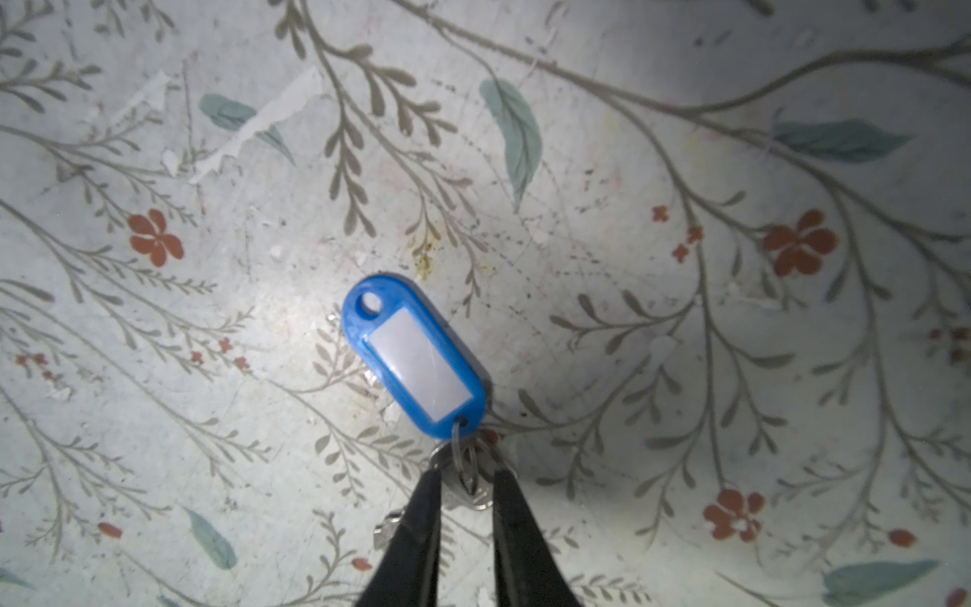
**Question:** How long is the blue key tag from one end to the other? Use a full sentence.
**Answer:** The span of the blue key tag along its longest direction is 2.0 inches.

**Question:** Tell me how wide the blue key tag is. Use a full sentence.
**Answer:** Width-wise, the blue key tag comes in at 0.9 inches.

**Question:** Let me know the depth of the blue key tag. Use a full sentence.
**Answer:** The distance from the camera to the blue key tag is 3.6 inches.

